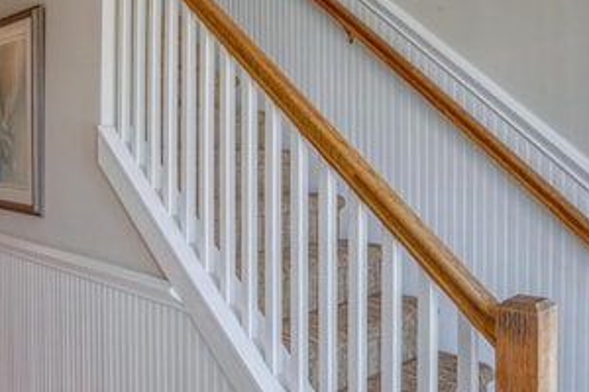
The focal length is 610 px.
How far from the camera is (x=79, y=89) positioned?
2253mm

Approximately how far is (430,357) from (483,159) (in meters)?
1.08

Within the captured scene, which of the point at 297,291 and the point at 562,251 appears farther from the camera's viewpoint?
the point at 562,251

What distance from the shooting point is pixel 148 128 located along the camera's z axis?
2056 mm

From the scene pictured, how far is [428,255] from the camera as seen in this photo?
1.16 m

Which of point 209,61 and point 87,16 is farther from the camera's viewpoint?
point 87,16

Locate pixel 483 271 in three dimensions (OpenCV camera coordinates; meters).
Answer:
(0.67, 0.26, 2.14)

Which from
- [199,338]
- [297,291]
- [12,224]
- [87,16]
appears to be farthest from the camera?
[12,224]

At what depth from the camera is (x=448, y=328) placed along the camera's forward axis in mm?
2285

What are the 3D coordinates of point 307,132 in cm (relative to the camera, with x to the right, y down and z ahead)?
(3, -15, 141)

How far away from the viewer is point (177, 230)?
1.86 meters

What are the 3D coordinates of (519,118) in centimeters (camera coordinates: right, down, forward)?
(77, -27, 203)

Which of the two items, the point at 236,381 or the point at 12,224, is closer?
the point at 236,381

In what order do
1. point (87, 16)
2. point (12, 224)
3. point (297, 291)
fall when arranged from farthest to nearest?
point (12, 224) > point (87, 16) > point (297, 291)

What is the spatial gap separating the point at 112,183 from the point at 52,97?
0.60 metres

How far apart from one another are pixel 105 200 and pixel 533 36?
1.59 meters

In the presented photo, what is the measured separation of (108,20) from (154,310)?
3.28 ft

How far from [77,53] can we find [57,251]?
759mm

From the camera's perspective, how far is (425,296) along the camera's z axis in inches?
47.1

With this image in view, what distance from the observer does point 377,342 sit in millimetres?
1953

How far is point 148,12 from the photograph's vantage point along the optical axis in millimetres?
2126

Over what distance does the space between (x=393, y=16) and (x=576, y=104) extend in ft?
2.67

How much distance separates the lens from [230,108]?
1682 mm
